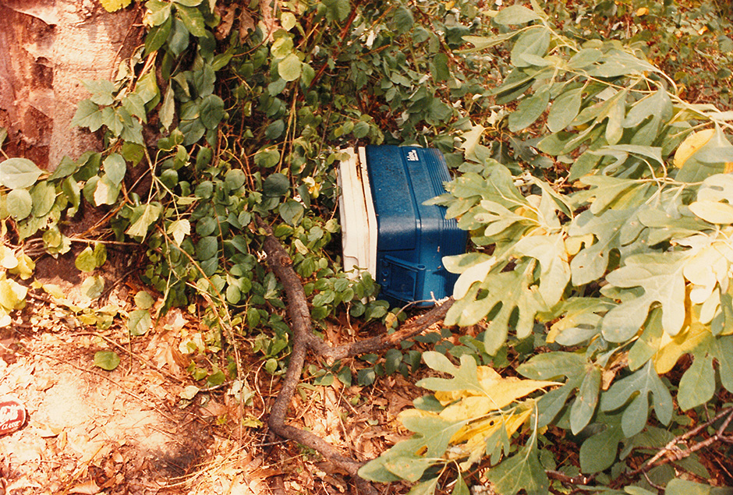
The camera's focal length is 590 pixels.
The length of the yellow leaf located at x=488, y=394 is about sixteen centimetres.
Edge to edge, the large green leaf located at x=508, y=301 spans nine centimetres.
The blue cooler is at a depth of one hundred thirty-one centimetres.
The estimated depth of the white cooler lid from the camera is one hundred thirty-one centimetres.
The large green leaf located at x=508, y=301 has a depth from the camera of seventy-five centimetres.
